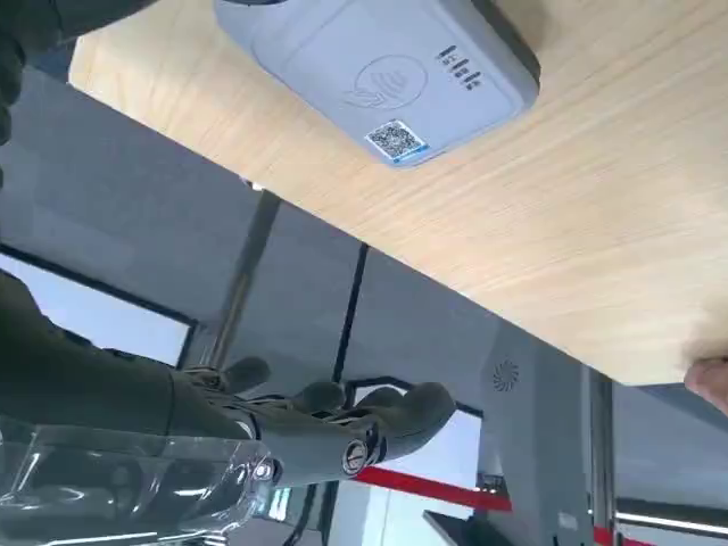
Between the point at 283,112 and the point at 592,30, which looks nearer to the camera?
the point at 592,30

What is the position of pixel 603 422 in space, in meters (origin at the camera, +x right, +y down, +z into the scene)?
(0.865, 0.543, 1.833)

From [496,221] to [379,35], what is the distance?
0.18m

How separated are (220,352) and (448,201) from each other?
104.8 cm

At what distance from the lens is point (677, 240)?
0.33m

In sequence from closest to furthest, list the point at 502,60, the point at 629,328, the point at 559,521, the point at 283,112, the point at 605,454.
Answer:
1. the point at 502,60
2. the point at 283,112
3. the point at 629,328
4. the point at 559,521
5. the point at 605,454

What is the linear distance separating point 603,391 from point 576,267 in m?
1.74

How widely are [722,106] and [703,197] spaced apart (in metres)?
0.07

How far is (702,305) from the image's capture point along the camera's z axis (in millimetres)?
393

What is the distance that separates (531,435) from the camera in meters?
1.28

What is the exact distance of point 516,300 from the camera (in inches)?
17.16

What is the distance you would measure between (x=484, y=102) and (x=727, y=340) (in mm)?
371

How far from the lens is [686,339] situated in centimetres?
45.2

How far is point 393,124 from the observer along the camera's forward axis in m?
0.23

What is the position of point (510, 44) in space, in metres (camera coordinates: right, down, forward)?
(0.057, -0.090, 0.198)

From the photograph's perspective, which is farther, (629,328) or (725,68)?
(629,328)

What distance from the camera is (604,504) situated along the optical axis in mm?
1697

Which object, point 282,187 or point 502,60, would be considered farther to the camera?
point 282,187

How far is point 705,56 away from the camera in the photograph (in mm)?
210

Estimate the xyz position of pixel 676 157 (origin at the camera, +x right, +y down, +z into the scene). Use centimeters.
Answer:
(15.9, -5.9, 26.1)

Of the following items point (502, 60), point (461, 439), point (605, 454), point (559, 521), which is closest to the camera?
point (502, 60)

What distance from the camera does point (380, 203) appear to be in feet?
1.10

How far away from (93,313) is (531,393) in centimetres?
239.7
